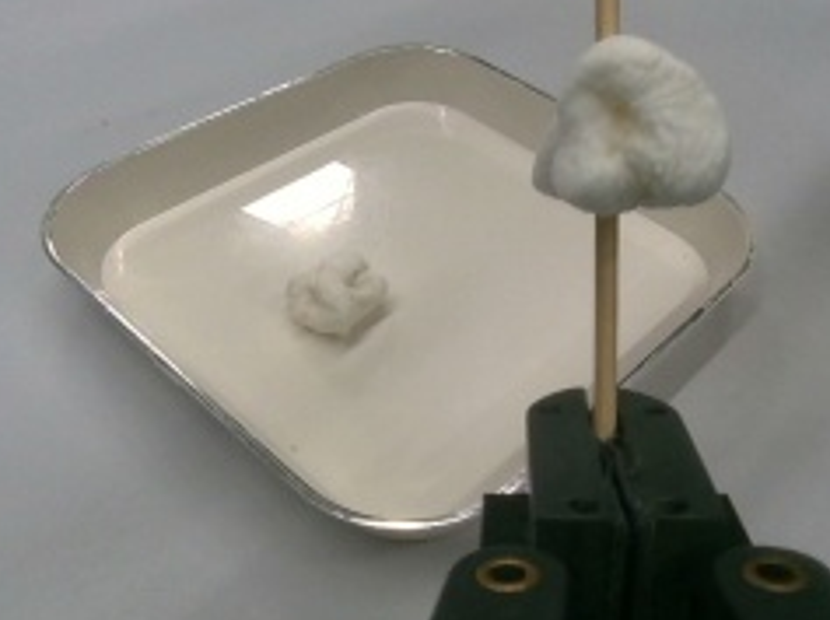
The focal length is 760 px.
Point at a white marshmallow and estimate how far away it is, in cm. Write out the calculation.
Location: (635, 152)
Edge pixels: (612, 210), (675, 62)
Size in the image = sqrt((675 - 612)^2 + (210 - 62)^2) = 161 px
Physical size: about 1.8 cm
Distance from the camera = focal length * physical size / size in the image = 760 * 1.8 / 161 = 8.5 cm
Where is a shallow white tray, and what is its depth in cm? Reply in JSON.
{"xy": [372, 159], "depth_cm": 24.7}
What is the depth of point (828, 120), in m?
0.292
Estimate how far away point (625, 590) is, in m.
0.080
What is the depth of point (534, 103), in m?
0.249
